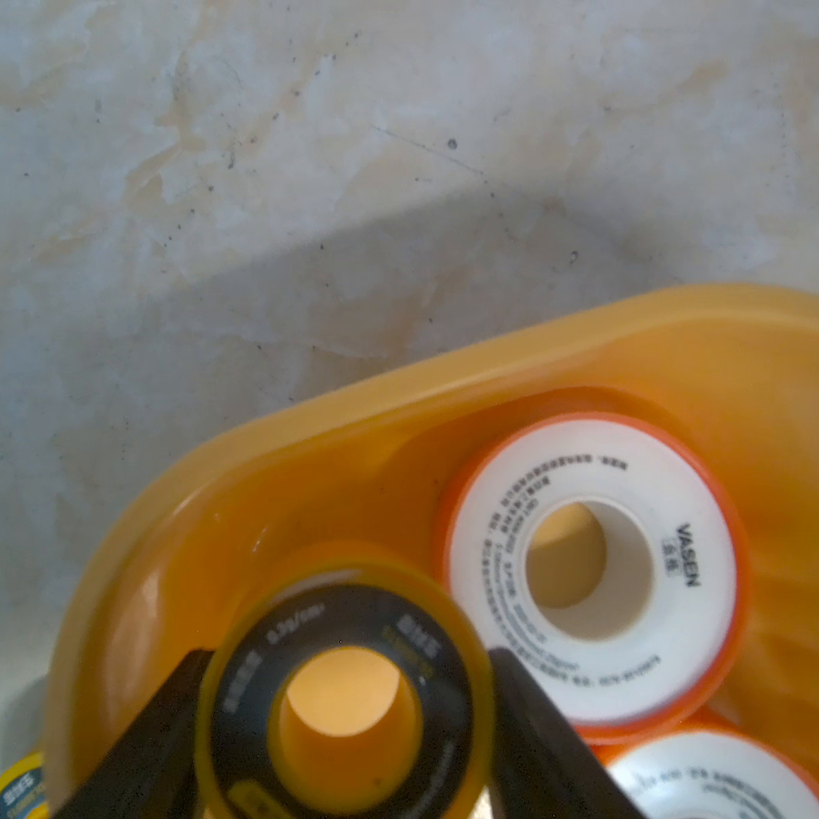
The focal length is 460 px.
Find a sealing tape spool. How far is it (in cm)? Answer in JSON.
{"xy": [630, 658], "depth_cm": 10.7}
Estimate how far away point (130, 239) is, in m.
0.151
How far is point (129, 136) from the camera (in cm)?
15.4
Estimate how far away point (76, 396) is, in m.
0.148
